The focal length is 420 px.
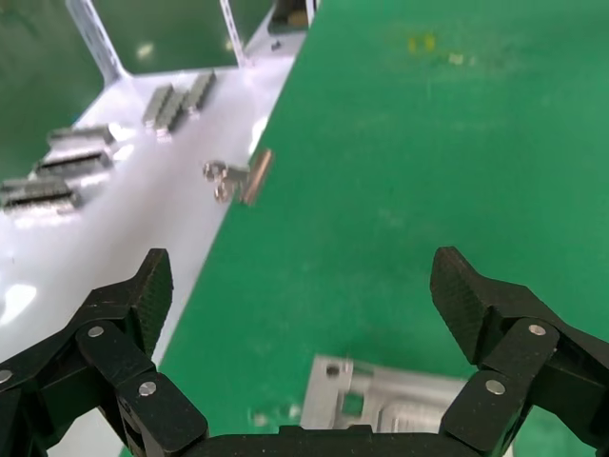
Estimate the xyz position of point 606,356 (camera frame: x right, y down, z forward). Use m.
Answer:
(0.071, 0.030, 0.102)

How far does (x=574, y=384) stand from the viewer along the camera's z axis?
0.335 feet

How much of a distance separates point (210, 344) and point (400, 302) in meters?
0.13

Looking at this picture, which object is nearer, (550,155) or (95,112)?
(550,155)

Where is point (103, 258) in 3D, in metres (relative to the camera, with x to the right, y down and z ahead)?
(-0.254, 0.038, 0.502)

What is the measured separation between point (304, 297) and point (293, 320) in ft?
0.07

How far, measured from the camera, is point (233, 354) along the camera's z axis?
0.27m

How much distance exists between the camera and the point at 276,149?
1.344 feet

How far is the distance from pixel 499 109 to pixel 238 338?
0.33 m

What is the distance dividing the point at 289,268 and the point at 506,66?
33.5 cm

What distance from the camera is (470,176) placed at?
0.36m

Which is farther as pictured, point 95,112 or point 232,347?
point 95,112

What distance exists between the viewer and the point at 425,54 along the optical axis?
49.3cm

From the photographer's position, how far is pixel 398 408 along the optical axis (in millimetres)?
223

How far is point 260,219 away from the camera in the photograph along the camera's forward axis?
0.35 metres

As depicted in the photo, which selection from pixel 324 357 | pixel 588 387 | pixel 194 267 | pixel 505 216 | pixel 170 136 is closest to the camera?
pixel 588 387

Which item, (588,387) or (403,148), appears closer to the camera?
(588,387)

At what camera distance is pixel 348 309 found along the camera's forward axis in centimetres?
28.5

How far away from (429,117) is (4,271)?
0.56 m

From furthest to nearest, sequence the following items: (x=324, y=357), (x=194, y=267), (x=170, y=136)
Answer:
(x=170, y=136) > (x=194, y=267) > (x=324, y=357)

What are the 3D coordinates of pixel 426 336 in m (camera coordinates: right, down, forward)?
(0.076, 0.068, 0.266)

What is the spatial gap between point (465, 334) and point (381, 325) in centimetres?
14.4

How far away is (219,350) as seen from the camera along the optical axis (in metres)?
0.28
